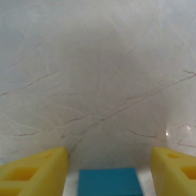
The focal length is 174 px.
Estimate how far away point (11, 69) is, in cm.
8.1
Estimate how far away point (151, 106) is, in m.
0.091
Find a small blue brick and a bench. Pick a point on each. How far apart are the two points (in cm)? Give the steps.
Small blue brick: pixel (110, 183), depth ≈ 8.4 cm
Bench: pixel (101, 51), depth ≈ 8.3 cm
Offset in the image plane ≈ 6.4 cm
Depth offset = 8.4 - 8.3 = 0.1 cm
Total distance = √(offset in the image plane² + depth offset²) = √(6.4² + 0.1²) = 6.4 cm
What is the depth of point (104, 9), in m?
0.079
